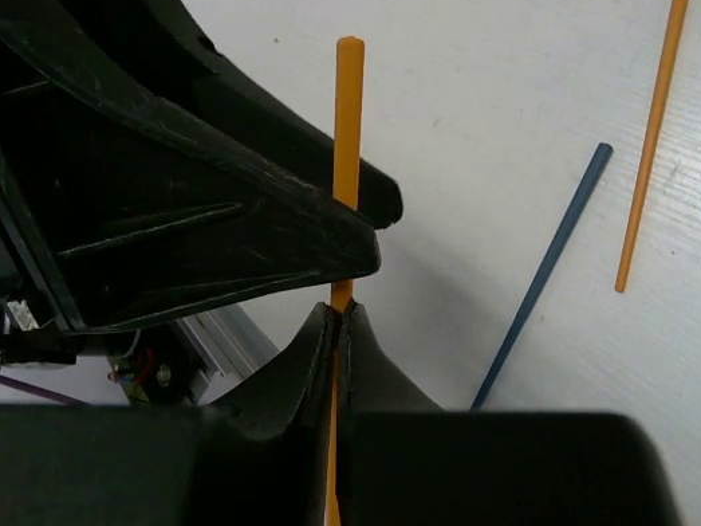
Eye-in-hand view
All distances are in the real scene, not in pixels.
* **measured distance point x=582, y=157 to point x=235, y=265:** 0.220 m
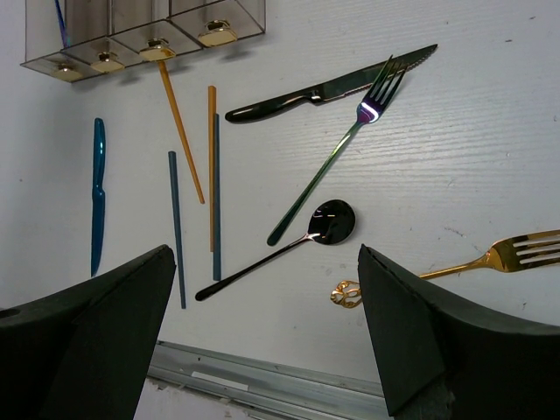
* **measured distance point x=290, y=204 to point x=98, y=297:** 0.273 m
